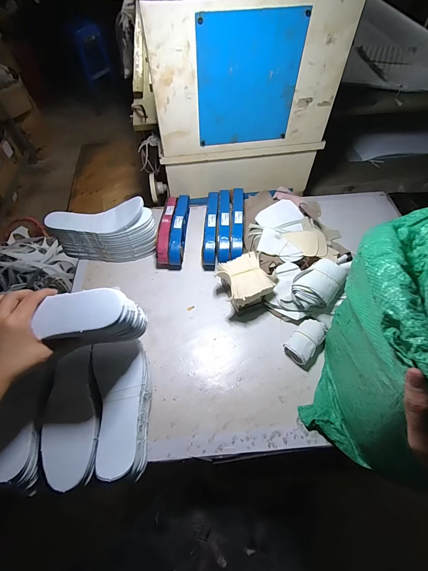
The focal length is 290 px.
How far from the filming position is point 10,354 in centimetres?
39.5

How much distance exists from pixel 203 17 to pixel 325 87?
1.127ft

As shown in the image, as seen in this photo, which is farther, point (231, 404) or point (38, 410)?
point (231, 404)

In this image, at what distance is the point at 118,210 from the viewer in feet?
2.581

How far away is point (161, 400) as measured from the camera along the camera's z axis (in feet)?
2.114

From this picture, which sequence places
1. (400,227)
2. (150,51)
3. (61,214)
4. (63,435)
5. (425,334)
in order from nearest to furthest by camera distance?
(425,334)
(400,227)
(63,435)
(150,51)
(61,214)

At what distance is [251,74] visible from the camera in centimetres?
67.5

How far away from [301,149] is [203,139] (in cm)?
30.0

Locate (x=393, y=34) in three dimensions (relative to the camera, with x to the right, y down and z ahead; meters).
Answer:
(0.799, -1.120, 1.278)

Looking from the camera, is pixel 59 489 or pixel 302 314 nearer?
pixel 59 489

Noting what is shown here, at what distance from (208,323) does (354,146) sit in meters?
1.027

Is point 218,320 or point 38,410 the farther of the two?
point 218,320

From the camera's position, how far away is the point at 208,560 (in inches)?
13.71

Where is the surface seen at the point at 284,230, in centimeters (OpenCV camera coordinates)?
(19.1, -15.1, 79.2)

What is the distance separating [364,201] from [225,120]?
54.3cm

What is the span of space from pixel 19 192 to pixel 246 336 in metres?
2.438

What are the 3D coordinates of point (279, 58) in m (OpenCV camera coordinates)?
(0.151, -0.522, 0.656)

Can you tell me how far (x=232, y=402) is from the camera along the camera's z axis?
0.645 metres

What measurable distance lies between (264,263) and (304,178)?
408 millimetres

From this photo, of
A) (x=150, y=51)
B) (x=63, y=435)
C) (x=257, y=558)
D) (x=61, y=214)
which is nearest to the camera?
(x=257, y=558)

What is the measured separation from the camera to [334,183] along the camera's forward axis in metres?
1.121

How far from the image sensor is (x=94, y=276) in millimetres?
824

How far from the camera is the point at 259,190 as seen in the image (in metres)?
0.982
